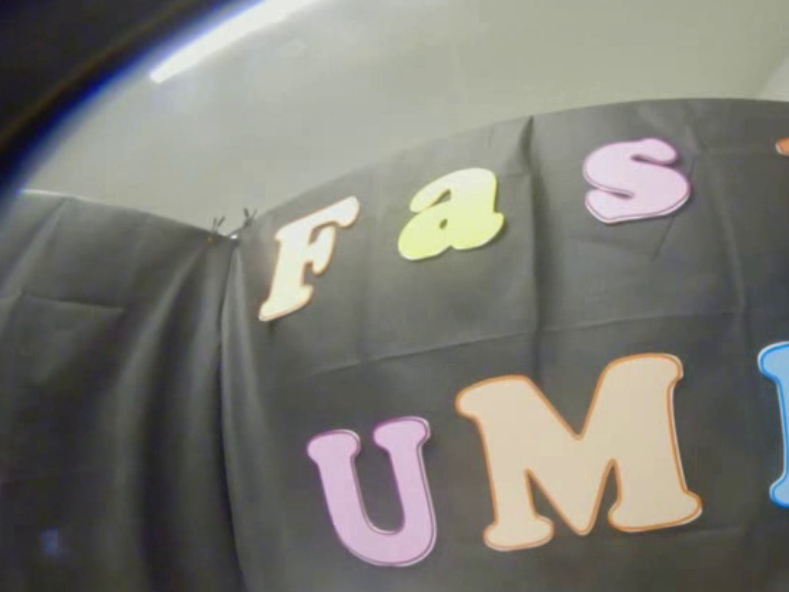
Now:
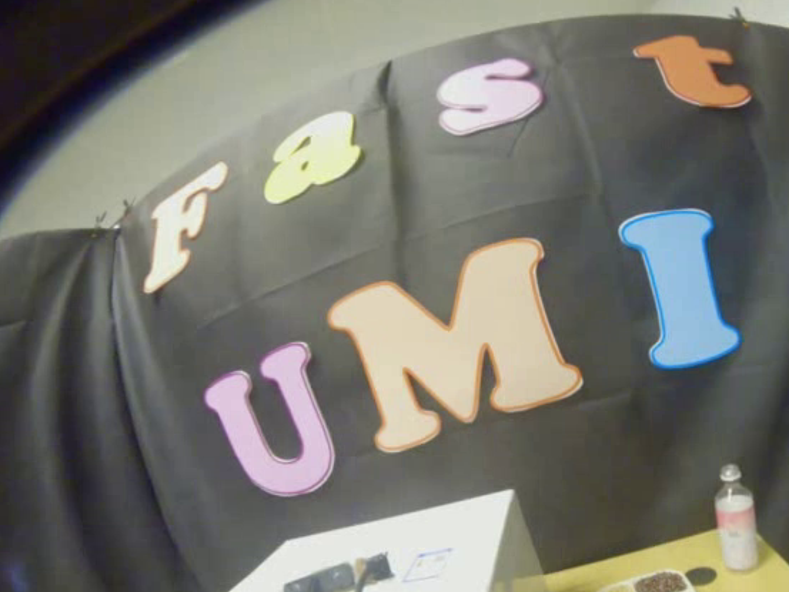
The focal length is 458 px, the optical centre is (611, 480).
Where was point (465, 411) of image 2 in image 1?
[582, 524]
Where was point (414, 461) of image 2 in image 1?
[519, 561]
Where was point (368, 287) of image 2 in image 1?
[502, 378]
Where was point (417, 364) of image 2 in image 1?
[540, 467]
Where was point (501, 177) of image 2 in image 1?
[647, 283]
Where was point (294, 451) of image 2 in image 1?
[394, 524]
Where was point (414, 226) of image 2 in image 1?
[553, 317]
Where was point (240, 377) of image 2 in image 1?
[349, 437]
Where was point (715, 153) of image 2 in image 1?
out of view
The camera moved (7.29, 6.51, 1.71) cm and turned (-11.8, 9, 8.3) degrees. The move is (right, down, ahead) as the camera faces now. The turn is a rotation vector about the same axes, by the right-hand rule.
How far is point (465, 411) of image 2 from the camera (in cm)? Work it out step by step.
Match in image 1: (582, 524)
Lens distortion: too large to triangulate
Estimated depth ≈ 69.6 cm
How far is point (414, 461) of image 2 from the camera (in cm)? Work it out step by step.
Match in image 1: (519, 561)
Lens distortion: too large to triangulate
Estimated depth ≈ 71.9 cm
